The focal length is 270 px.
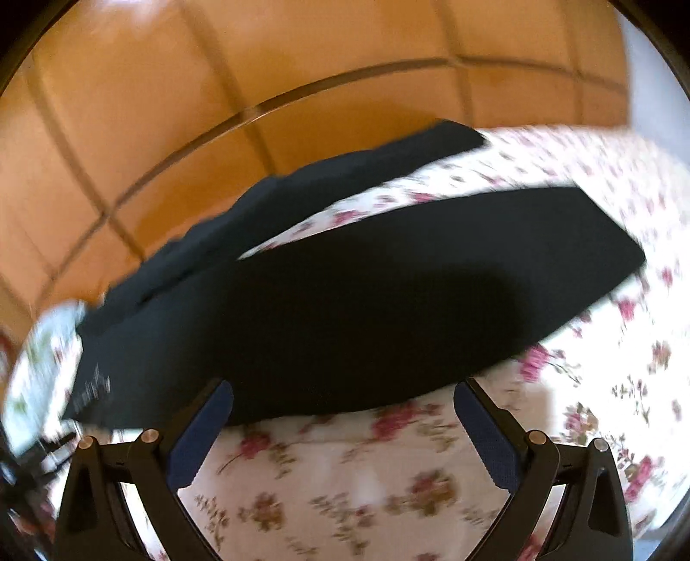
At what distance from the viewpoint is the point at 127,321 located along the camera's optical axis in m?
0.35

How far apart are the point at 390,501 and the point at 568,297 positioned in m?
0.19

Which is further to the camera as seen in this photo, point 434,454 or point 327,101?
point 327,101

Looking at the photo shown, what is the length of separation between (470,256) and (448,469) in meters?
0.16

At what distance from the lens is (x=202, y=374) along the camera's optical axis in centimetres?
21.8

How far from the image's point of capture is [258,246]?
0.34 metres

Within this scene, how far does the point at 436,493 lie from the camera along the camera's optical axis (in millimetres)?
109

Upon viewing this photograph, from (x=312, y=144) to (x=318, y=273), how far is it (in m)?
0.33

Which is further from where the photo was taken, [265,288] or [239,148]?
[239,148]

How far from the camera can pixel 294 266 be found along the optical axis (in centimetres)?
26.0

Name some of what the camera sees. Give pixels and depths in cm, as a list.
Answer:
- floral bedspread [345,474]: 13.4 cm

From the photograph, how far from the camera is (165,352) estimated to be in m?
0.26

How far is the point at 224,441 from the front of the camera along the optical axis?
0.572ft

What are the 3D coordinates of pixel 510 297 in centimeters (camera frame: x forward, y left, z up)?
(16.6, -12.1, 0.1)

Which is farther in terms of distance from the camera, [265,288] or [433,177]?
[433,177]

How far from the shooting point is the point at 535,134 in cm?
35.0

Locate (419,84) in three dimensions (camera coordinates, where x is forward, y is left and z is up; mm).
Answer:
(354, -139, 394)

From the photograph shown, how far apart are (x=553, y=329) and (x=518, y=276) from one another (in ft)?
0.17
